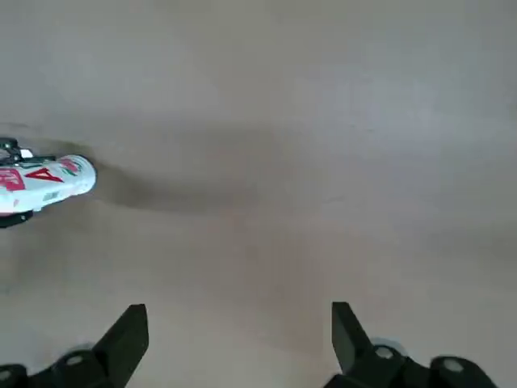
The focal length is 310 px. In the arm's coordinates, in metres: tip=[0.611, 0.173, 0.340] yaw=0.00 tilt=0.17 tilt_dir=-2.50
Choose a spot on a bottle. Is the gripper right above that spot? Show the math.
Bottle: pixel (52, 183)
Spot straight below the gripper: (283, 185)
Error right in the picture ≈ -0.304 m
Error up in the picture ≈ 0.015 m
Picture right, in the arm's axes = (cos(yaw), sin(yaw)) = (cos(0.00), sin(0.00)) = (1.000, 0.000)
Picture up, in the arm's axes = (-sin(yaw), cos(yaw)) = (0.000, 1.000)
Move = error right × picture right + error up × picture up = -0.304 × (1.000, 0.000) + 0.015 × (0.000, 1.000) = (-0.304, 0.015) m
Target = tip + move = (0.611, 0.173) + (-0.304, 0.015) = (0.307, 0.188) m
Distance to move = √((-0.304)² + 0.015²) = 0.304 m
Lined up (within 0.02 m)? 0.304 ≥ 0.02, so no
